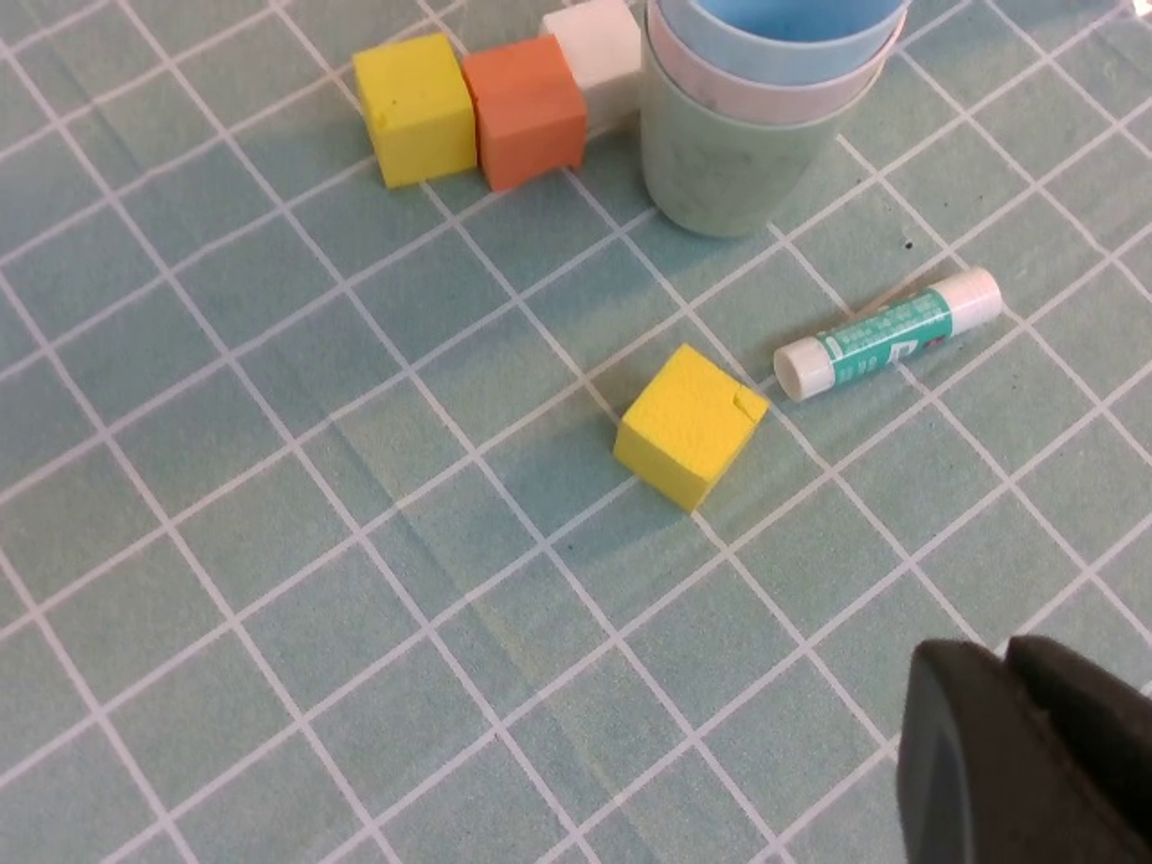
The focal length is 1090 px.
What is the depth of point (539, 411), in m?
0.389
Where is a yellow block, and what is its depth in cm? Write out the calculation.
Position in the image: (693, 418)
Edges: (648, 481), (726, 373)
Size in pixels = sqrt((726 - 648)**2 + (481 - 373)**2) = 133 px
Actual size ~ 4.6 cm
Depth = focal length * actual size / size in pixels = 1090 * 4.6 / 133 = 37.7 cm
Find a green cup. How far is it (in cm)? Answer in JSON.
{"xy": [717, 171], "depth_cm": 36.6}
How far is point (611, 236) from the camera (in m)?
0.415
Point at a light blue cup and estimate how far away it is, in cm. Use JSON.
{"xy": [785, 44], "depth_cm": 30.8}
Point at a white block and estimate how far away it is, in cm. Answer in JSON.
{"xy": [598, 31], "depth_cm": 41.1}
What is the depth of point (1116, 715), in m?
0.095
